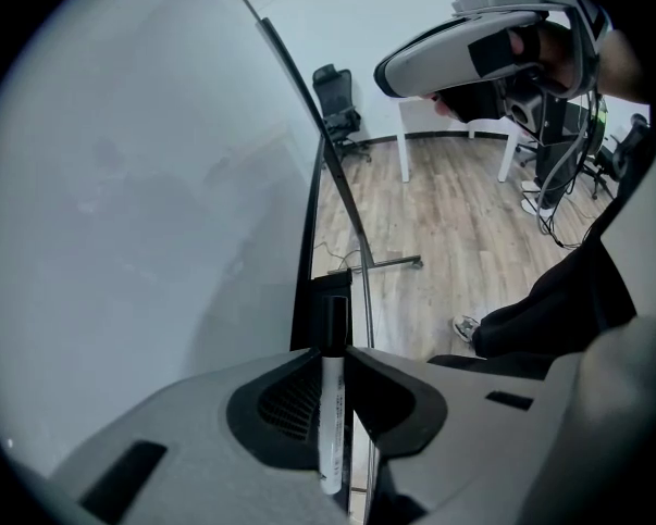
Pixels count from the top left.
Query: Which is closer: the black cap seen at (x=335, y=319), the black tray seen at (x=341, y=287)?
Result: The black cap
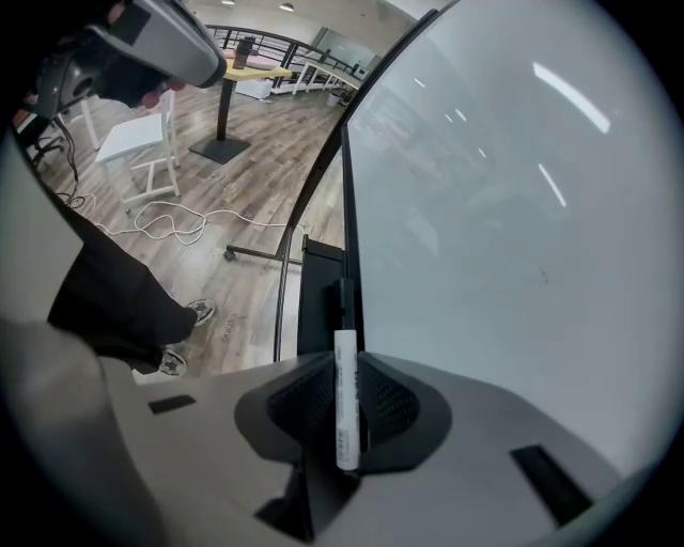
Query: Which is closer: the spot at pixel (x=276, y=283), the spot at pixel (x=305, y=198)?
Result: The spot at pixel (x=305, y=198)
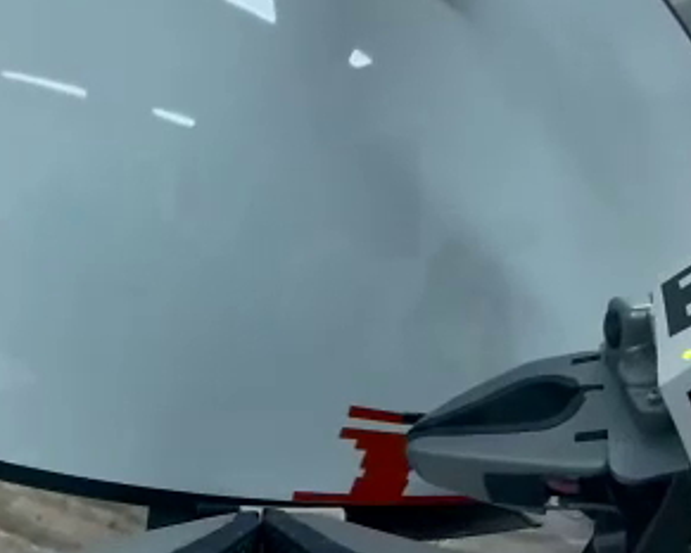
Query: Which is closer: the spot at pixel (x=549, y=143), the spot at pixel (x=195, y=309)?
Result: The spot at pixel (x=195, y=309)
